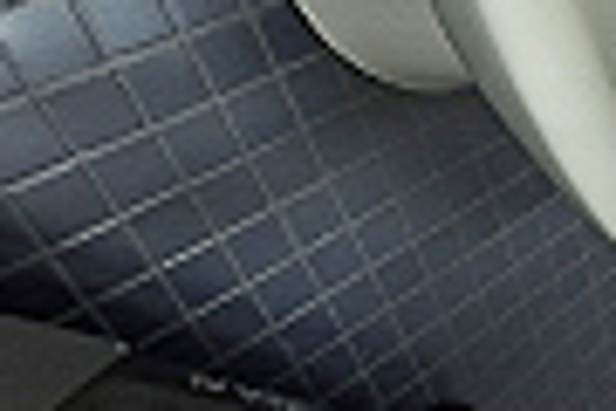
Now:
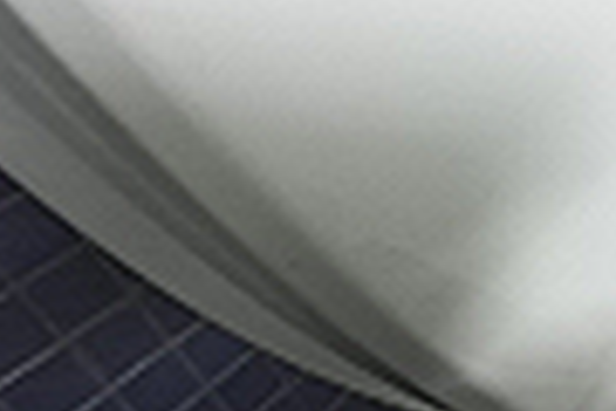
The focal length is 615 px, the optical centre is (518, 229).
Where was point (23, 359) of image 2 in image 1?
[246, 216]
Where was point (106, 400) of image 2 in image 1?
[296, 262]
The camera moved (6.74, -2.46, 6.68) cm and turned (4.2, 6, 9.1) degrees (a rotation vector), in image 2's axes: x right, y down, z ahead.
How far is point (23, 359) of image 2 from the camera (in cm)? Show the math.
Match in image 1: (246, 216)
Lens distortion: small
Without the rotation = (246, 216) rotated by (-4.2, -6, -9.1) degrees = (169, 313)
Parallax in x = 169 - 23 = 146 px
Pixels from centre = 169 - 518 = -349 px
Depth = (focal length * move right - pixels from centre * move ahead) / parallax = (615 * 6.74 - (-349) * 6.68) / 146 = (4145.1 - (-2331.32)) / 146 = 6476.42 / 146 = 44.4 cm
